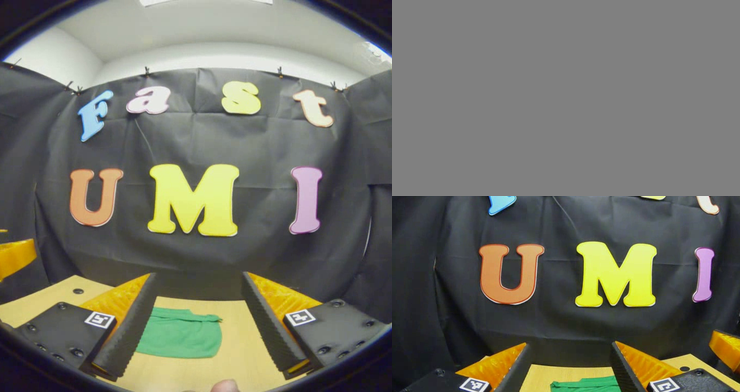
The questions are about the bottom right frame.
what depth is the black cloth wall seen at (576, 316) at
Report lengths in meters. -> about 0.646 m
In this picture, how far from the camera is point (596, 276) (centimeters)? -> about 63.2 cm
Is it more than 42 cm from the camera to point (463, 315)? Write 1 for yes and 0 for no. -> 1
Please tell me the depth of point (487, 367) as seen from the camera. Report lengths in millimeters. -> about 97 mm
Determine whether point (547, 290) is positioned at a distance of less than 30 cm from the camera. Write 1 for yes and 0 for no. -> 0
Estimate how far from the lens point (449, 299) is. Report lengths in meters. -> about 0.653 m
